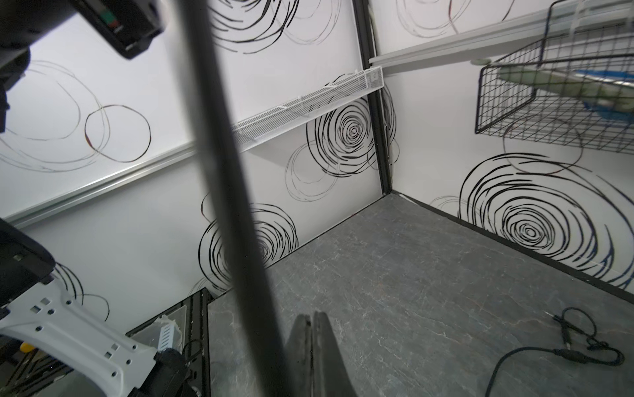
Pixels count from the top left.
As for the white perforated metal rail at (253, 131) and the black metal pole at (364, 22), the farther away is the black metal pole.
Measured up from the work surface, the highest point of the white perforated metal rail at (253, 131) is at 389mm.
